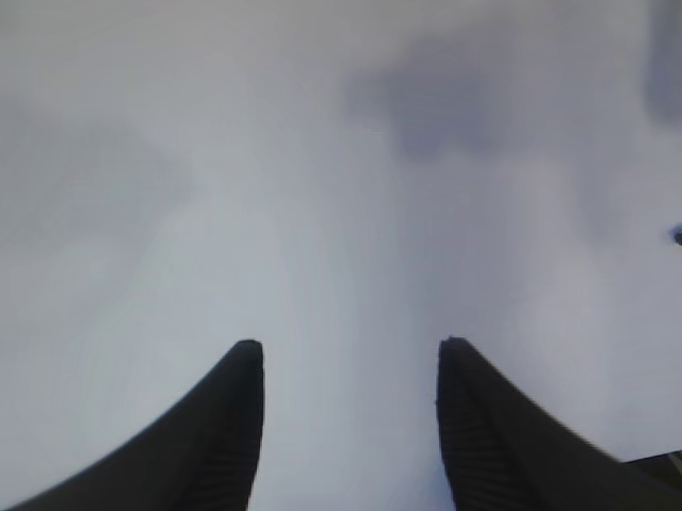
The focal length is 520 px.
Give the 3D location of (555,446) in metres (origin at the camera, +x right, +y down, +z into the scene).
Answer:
(0.031, 0.030, 0.076)

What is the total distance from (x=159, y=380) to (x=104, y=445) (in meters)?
0.05

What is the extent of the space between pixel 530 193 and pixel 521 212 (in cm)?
1.2

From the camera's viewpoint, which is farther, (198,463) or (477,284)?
(477,284)

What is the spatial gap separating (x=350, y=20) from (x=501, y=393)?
0.25 metres

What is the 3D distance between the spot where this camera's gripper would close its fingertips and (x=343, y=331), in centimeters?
18.5

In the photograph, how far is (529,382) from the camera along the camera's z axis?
12.27 inches

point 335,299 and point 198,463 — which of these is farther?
point 335,299

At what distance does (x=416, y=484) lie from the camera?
312 millimetres

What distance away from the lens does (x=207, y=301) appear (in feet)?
0.98

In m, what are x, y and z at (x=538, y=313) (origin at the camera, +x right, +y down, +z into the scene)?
(0.115, 0.044, 0.309)

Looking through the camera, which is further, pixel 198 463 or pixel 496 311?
pixel 496 311

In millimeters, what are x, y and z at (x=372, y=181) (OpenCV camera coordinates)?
(17, -32, 299)

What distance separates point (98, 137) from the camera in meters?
0.29

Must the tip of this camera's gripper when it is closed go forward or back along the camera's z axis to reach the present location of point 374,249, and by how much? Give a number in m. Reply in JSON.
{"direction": "forward", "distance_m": 0.181}

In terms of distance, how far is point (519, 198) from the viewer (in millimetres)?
304

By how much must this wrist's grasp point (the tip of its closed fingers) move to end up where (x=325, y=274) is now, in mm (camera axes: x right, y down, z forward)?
(-12, -11, 180)

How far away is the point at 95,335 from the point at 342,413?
0.484 feet

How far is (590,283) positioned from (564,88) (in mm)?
114

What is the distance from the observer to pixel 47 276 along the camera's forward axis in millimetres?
294

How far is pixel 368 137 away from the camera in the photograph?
29.7cm

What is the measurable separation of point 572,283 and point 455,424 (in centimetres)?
23.4

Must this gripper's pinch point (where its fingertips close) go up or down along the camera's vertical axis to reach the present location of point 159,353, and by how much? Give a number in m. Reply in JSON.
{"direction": "down", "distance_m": 0.034}

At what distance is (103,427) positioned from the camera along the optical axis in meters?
0.30

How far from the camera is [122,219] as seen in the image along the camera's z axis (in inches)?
11.56
